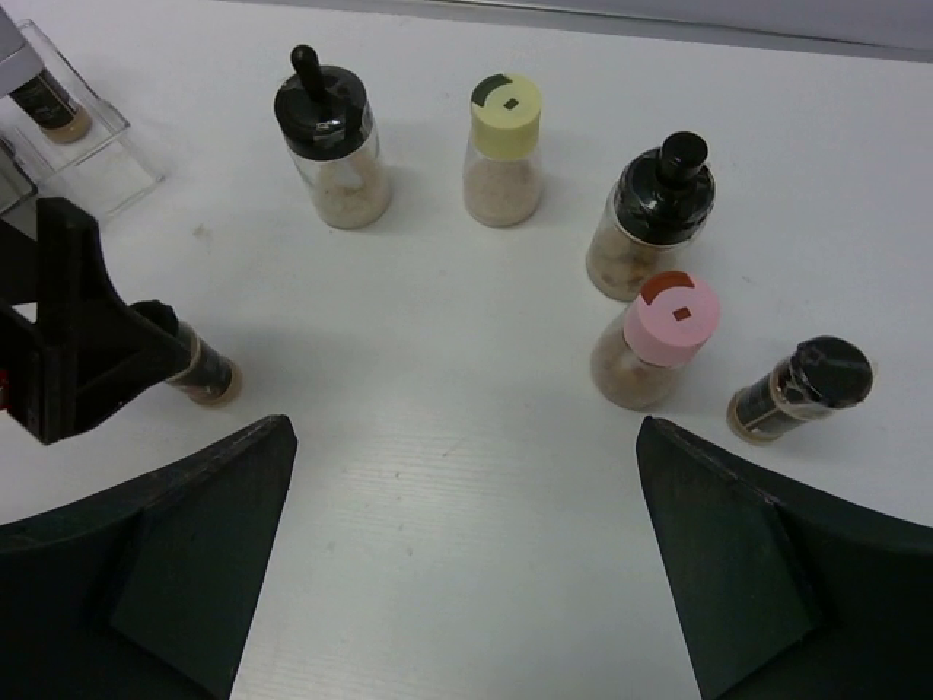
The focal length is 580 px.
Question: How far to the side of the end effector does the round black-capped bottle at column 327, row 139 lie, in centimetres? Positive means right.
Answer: -8.8

